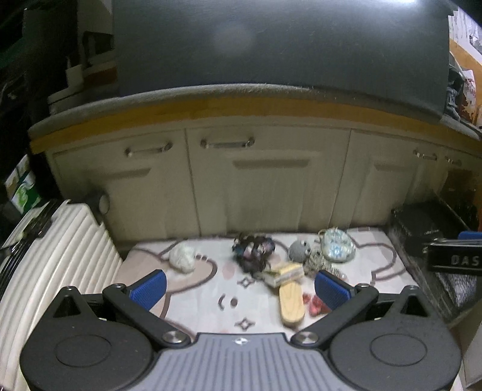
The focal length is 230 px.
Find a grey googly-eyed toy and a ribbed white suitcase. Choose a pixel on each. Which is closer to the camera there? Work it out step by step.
Grey googly-eyed toy: pixel (300, 250), depth ≈ 49.0 cm
Ribbed white suitcase: pixel (76, 253), depth ≈ 33.4 cm
Compare the depths: 33.4 < 49.0
Closer: ribbed white suitcase
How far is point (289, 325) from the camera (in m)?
0.371
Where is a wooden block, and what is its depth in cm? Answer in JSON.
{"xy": [292, 308], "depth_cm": 38.1}
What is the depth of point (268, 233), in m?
0.588
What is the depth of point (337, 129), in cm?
43.1
